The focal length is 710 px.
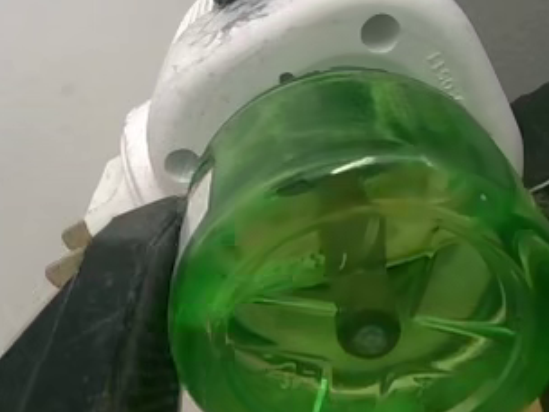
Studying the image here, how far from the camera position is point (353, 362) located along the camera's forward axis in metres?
0.081

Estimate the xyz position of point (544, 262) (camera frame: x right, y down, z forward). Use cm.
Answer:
(2.7, 0.6, 7.2)

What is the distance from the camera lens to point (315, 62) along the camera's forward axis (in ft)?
0.322

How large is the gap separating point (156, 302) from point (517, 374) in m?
0.039

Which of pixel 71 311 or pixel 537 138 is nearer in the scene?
pixel 71 311

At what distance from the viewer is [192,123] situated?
0.330 ft

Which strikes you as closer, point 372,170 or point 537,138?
point 372,170

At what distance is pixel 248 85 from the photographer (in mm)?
99

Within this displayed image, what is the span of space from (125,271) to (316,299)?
0.79 inches

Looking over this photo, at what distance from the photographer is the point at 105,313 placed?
0.225ft

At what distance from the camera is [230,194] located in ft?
0.243

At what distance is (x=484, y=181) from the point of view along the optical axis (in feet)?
0.230

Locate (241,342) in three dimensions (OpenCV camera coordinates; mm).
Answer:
(-4, 15, 79)

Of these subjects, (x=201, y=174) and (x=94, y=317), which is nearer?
(x=94, y=317)

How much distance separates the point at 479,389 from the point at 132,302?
1.53 inches

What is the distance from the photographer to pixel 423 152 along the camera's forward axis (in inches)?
2.80

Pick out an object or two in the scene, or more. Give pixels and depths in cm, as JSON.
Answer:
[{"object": "bottle", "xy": [365, 295], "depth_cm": 7.7}]

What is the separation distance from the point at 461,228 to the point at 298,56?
38 millimetres
